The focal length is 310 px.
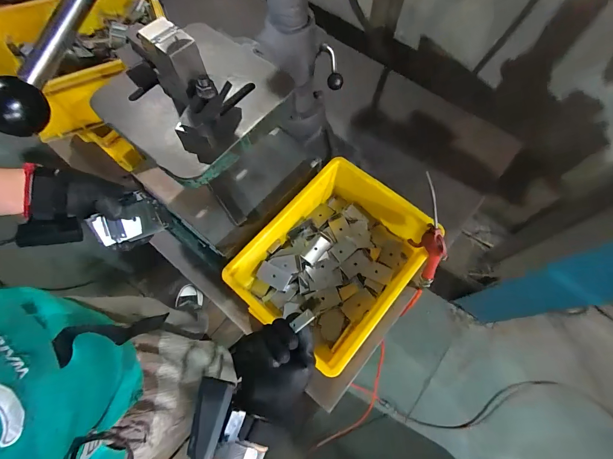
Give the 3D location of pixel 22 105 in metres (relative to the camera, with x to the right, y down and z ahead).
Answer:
(-0.159, -0.070, 0.174)

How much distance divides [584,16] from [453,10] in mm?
336

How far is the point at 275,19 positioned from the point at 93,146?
56.2cm

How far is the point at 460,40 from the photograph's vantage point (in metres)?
1.01

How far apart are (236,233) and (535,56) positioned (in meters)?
1.03

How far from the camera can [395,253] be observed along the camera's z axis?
0.65 m

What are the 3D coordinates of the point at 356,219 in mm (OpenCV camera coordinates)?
(110, -23, 682)

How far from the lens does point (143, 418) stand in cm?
44.7

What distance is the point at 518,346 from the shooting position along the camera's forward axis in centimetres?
128.1

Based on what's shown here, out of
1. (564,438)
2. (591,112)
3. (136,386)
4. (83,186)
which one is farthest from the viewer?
(564,438)

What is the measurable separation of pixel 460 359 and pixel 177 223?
1227mm

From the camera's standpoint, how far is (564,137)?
39.54 inches

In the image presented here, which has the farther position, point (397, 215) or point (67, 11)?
point (397, 215)

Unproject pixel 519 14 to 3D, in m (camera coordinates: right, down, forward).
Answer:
(0.605, -0.612, 0.880)

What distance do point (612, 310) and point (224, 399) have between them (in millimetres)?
1604

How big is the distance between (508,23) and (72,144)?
124.9cm

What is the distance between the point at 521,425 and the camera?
114.7cm

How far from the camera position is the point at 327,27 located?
3.646 feet

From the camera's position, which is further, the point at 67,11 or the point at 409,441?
the point at 409,441

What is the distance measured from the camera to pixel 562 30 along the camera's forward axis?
854mm

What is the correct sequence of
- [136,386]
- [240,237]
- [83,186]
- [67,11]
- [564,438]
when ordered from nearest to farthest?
[67,11] < [83,186] < [136,386] < [240,237] < [564,438]

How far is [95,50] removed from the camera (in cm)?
66.7

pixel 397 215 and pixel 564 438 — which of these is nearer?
pixel 397 215
